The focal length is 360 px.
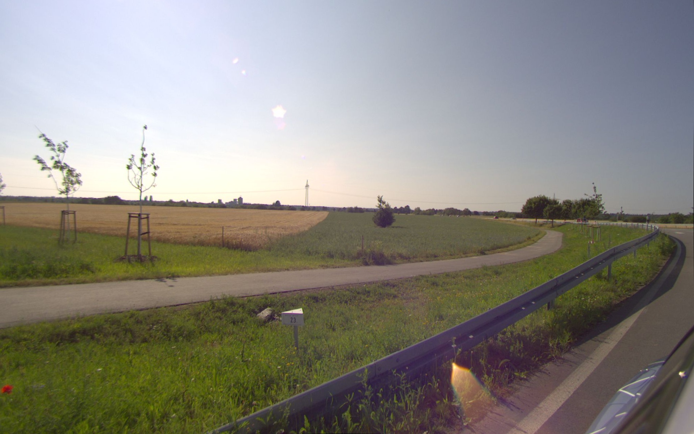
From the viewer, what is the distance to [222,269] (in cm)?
1175

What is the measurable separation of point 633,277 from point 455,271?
21.3ft

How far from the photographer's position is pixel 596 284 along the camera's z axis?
7.48 metres

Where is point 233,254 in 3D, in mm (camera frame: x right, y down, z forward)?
(-5097, 1884, 16791)

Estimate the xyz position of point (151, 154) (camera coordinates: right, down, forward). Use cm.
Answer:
(-736, -215, 1385)

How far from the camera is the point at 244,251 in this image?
1806 centimetres

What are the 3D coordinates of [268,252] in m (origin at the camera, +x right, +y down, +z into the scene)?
(-3.64, 1.89, 17.60)

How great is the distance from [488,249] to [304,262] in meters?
20.1

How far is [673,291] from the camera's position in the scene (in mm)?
6958

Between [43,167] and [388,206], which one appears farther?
[388,206]

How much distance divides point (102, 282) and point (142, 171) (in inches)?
242

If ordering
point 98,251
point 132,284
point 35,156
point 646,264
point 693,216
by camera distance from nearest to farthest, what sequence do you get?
point 132,284 → point 646,264 → point 98,251 → point 35,156 → point 693,216

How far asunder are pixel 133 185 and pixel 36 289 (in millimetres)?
6545

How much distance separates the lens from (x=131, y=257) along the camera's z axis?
13073 mm

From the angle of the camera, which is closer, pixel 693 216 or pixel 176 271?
pixel 176 271

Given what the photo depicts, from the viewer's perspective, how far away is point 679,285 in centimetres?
752

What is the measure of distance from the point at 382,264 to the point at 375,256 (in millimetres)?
934

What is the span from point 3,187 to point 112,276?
29522 mm

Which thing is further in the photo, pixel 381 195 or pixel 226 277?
pixel 381 195

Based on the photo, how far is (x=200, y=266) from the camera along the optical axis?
12444 millimetres

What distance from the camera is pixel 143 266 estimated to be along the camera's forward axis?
11.8m

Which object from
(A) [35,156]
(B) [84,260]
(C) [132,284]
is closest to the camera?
(C) [132,284]

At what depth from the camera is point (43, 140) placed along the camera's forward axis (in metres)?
19.4
